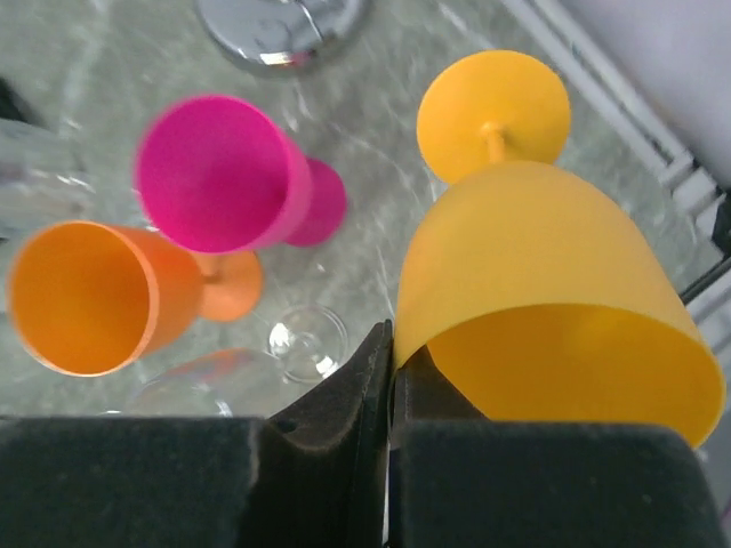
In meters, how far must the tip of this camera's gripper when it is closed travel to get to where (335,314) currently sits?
0.281

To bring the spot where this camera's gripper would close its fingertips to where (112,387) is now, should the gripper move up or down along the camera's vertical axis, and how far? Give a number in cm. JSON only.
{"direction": "down", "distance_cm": 8.3}

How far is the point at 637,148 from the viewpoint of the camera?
0.386 meters

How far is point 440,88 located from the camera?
0.229 m

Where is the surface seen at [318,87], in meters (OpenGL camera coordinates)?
(-0.039, 0.157, -0.420)

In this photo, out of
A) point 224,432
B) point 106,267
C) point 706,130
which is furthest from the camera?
point 706,130

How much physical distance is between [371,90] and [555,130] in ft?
0.718

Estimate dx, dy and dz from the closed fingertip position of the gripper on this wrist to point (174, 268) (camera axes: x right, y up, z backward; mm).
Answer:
(-117, 21, -143)

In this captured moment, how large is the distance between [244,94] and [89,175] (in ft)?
0.510

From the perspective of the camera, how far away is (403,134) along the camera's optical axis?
411mm

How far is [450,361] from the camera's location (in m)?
0.157

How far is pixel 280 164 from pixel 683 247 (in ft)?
1.058

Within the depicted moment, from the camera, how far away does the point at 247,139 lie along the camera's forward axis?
287 mm

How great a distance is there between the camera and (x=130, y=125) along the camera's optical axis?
44.8 centimetres

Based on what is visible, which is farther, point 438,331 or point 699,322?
point 699,322

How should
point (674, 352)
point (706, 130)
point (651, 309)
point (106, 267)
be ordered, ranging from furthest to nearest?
point (706, 130), point (106, 267), point (674, 352), point (651, 309)

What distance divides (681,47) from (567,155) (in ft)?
0.356

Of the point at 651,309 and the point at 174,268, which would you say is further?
the point at 174,268

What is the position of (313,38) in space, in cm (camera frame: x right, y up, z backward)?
(-4.3, 19.7, -41.8)

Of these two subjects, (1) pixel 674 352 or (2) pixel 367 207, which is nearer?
(1) pixel 674 352

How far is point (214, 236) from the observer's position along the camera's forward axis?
283 millimetres

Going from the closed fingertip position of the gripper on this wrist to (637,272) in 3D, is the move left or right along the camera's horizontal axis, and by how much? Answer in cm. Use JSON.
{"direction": "right", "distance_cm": 5.1}

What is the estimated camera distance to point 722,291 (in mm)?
375

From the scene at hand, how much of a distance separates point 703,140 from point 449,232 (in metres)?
0.377

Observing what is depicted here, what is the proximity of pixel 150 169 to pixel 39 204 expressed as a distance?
0.083 metres

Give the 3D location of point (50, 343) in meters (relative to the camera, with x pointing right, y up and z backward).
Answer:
(-0.173, -0.038, -0.291)

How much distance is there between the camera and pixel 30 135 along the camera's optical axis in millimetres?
310
